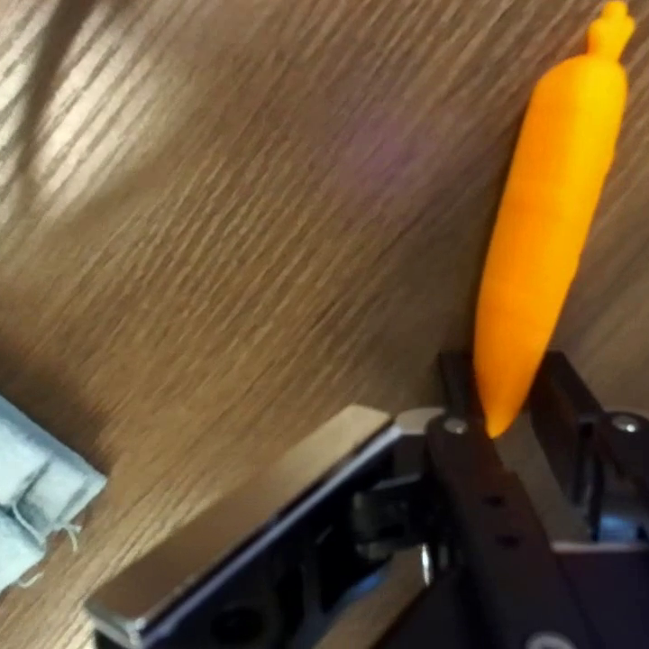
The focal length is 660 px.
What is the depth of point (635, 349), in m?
0.189
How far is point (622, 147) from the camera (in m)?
0.167
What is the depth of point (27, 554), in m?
0.161
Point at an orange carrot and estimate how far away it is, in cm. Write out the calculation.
Position in the image: (542, 208)
Edge pixels: (499, 202), (590, 228)
Apparent span = √((590 − 499)² + (228 − 202)²) = 95 px
Physical span ≈ 2.2 cm
Distance from the camera = focal length × physical span ÷ apparent span = 660 × 2.2 ÷ 95 = 15.3 cm
